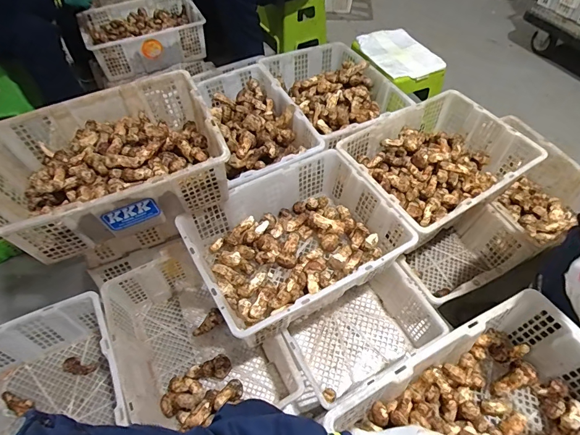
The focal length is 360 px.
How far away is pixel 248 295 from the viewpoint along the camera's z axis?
2.943 ft

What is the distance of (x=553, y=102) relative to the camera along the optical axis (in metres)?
1.77

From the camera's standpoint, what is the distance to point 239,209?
38.71 inches

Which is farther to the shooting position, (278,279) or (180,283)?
(180,283)

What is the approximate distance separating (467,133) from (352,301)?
651 millimetres

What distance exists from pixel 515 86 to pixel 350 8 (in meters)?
1.11

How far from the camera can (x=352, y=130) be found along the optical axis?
106.7cm

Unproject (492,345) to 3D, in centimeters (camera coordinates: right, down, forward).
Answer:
(40.6, 25.6, 72.7)

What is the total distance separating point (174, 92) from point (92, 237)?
0.45 meters

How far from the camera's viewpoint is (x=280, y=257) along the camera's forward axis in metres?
0.93

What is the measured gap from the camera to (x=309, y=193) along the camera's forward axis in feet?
3.56

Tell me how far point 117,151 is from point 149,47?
87.8 cm

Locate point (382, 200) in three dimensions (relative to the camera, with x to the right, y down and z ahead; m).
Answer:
(0.230, -0.042, 0.905)

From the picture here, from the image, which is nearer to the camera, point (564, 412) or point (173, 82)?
point (564, 412)

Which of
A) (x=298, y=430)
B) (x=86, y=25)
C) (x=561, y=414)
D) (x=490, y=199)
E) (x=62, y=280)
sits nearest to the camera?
(x=298, y=430)

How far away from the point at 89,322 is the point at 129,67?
3.573ft

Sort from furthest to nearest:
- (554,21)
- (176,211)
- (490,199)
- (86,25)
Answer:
1. (554,21)
2. (86,25)
3. (490,199)
4. (176,211)

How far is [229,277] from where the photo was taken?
0.93 m

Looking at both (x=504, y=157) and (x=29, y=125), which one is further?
(x=504, y=157)

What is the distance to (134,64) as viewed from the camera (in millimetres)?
1549

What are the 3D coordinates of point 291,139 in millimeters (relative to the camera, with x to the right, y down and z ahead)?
(4, -247, 1142)

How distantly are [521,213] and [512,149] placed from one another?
0.918ft

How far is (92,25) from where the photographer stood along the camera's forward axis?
1605mm
